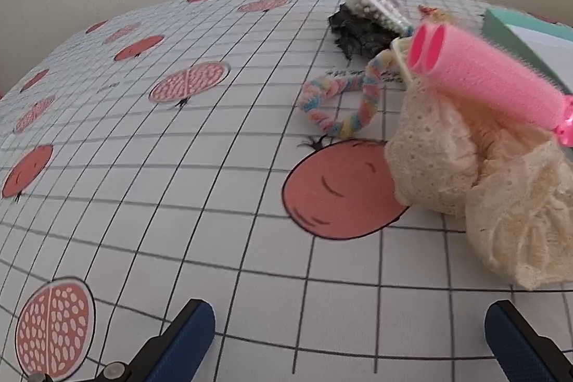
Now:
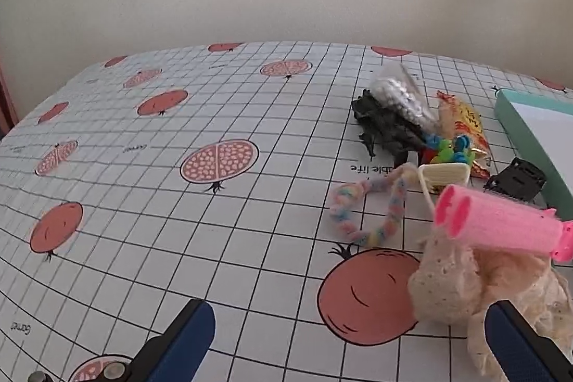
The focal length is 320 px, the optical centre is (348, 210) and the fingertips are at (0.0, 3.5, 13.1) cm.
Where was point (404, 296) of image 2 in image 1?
[386, 183]
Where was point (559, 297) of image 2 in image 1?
[572, 185]
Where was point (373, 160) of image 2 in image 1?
[350, 65]
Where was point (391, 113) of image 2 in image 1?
[368, 22]
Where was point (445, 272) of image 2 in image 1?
[428, 130]
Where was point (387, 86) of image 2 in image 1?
out of view
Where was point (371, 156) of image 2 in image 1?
[348, 61]
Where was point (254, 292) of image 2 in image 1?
[212, 190]
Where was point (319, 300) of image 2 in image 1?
[284, 192]
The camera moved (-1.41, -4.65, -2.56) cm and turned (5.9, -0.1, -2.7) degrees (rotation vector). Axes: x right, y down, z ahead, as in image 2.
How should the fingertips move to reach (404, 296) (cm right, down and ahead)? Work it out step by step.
Match in image 1: (386, 183)
Lens distortion: small
Without the rotation = (386, 183) rotated by (-5.9, 0.1, 2.7) degrees = (387, 218)
Parallax in y = 218 - 296 = -78 px
Pixels from centre = 218 - 210 = 8 px
Depth = (focal length * move down - pixels from centre * move ahead) / parallax = (320 * (-4.65) - 8 * (-2.56)) / (-78) = (-1488 - (-20.48)) / (-78) = -1467.52 / (-78) = 18.8 cm
Right of the camera ≈ 3.4 cm
Down from the camera ≈ 5.2 cm
Offset = (right, down, depth) - fingertips = (3.4, 5.2, 18.8) - (0.0, 3.5, 13.1) = (3.4, 1.7, 5.7) cm
Between the fingers? no
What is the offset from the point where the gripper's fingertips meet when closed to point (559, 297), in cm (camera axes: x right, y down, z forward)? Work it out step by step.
Match in image 1: (572, 185)
Lens distortion: too large to triangulate
Depth ≈ 16.0 cm
Right of the camera ≈ 13.0 cm
Down from the camera ≈ 5.3 cm
Offset = (right, down, depth) - fingertips = (13.0, 5.3, 16.0) - (0.0, 3.5, 13.1) = (13.0, 1.8, 2.9) cm
Between the fingers? no
